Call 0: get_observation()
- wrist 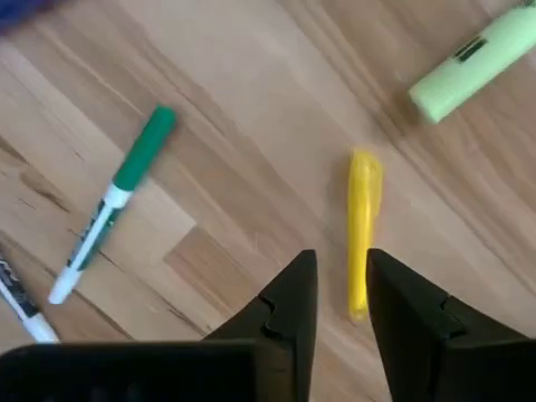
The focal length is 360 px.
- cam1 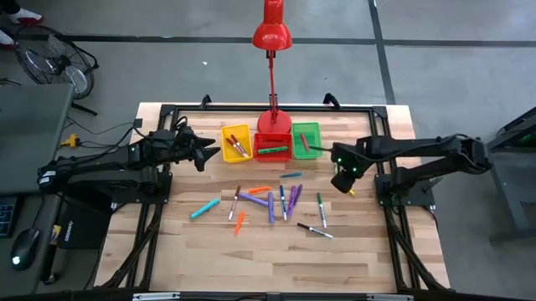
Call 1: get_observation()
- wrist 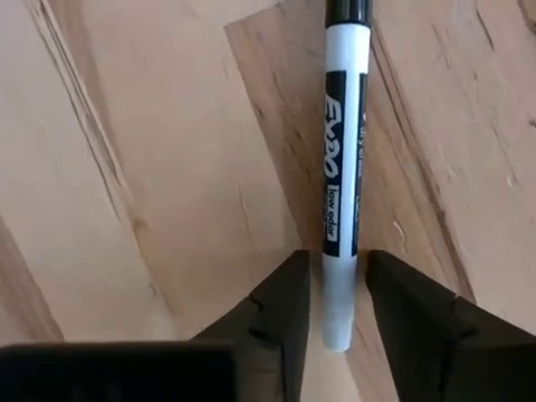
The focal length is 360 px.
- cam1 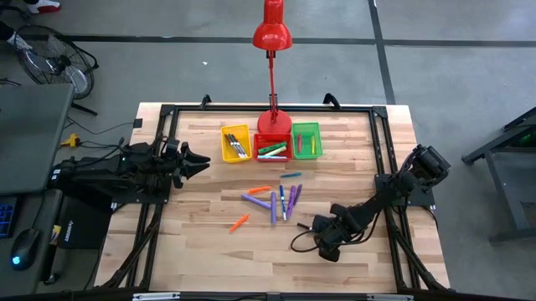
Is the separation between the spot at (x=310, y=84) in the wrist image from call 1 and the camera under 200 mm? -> Yes.
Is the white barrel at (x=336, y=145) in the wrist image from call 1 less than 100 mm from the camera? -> Yes.
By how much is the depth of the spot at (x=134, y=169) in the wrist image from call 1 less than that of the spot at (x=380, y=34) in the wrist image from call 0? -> 53 mm.
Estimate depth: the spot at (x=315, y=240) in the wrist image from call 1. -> 95 mm.
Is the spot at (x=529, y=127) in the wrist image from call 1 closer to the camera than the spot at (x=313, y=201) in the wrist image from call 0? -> Yes.
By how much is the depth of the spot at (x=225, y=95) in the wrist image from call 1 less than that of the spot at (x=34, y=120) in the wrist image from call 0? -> 110 mm.
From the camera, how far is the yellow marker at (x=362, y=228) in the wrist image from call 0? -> 169 mm.
